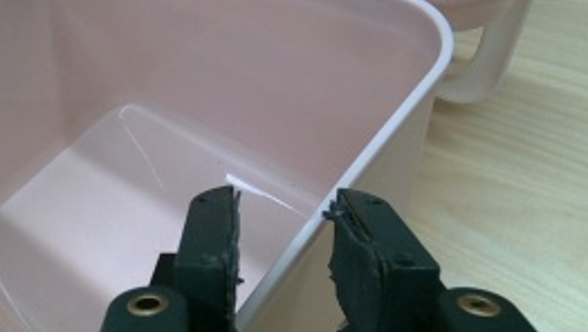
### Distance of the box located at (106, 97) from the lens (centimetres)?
about 30.0 centimetres

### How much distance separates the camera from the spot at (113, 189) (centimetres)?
about 27.5 centimetres

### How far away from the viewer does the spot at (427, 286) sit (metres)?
about 0.073 metres

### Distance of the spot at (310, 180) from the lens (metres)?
about 0.251 metres

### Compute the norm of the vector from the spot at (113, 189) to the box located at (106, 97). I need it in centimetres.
about 6.3 centimetres

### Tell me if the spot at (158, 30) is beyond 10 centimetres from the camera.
yes

